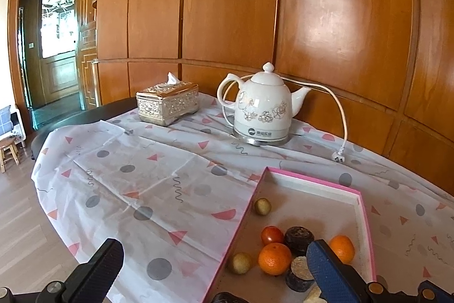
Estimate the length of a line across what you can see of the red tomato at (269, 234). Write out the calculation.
Physical size ≈ 2.9 cm
Opposite edges: (260, 236), (283, 233)
Size in pixels = √((283 − 260)² + (236 − 233)²) = 23 px
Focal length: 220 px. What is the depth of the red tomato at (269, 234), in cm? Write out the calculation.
Distance = focal length × physical size / size in pixels = 220 × 2.9 / 23 = 27.7 cm
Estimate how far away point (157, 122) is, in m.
0.609
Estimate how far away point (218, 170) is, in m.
0.428
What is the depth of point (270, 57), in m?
0.570
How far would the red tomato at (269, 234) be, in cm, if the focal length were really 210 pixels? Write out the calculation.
Distance = focal length × physical size / size in pixels = 210 × 2.9 / 23 = 26.5 cm
